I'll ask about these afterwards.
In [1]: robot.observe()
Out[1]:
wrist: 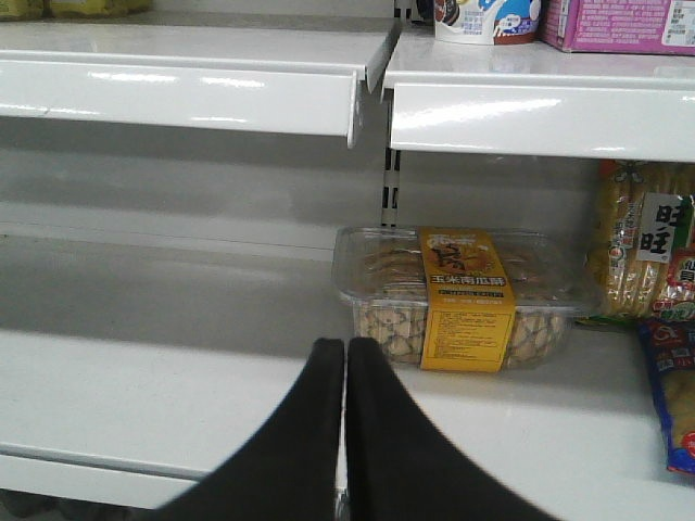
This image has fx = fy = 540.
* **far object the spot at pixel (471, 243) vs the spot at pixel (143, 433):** spot at pixel (471, 243)
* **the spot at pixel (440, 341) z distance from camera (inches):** 18.8
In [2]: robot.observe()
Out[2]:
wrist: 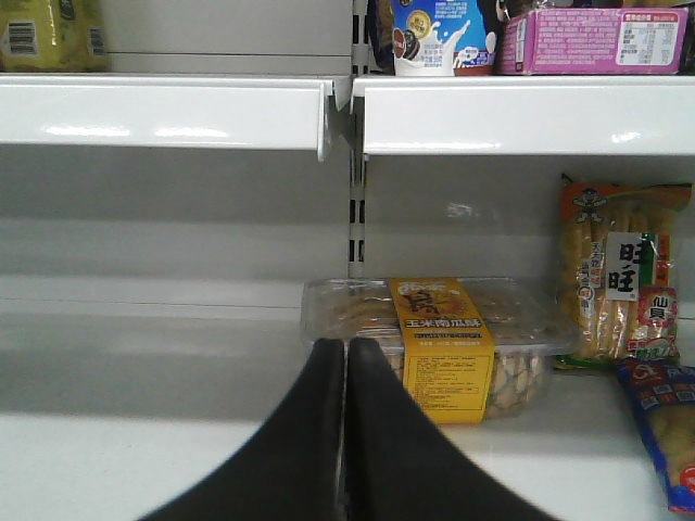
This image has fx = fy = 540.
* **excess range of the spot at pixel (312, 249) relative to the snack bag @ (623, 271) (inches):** 3.7
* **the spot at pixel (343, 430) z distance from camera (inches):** 3.9
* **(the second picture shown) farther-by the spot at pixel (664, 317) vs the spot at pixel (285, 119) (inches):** 11.8
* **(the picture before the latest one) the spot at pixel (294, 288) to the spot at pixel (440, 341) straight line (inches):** 8.9
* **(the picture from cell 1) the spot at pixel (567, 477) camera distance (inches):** 15.9
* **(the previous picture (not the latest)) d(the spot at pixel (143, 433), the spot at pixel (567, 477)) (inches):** 13.0
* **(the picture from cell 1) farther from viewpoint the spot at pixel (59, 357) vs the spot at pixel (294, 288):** spot at pixel (294, 288)
